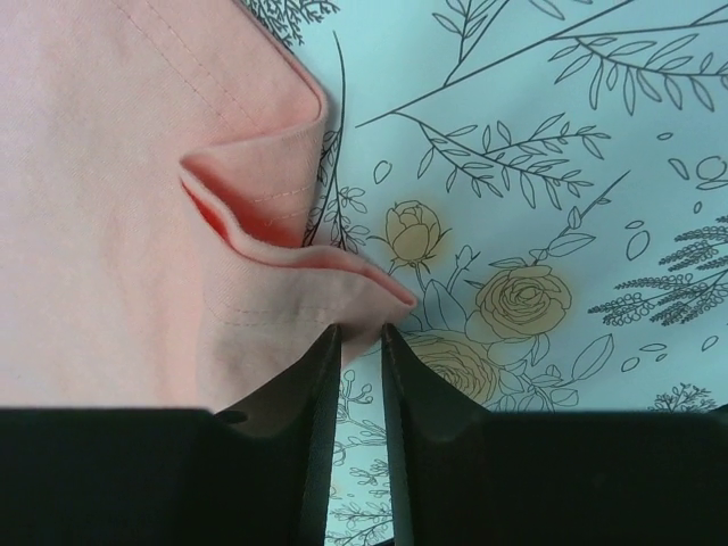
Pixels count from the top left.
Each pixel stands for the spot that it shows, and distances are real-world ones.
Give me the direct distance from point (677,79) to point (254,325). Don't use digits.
Five inches.

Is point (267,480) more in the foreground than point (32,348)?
Yes.

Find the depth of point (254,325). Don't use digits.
Six inches.

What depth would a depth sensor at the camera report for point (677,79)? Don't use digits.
Four inches.

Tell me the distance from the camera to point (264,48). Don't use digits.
Four inches.

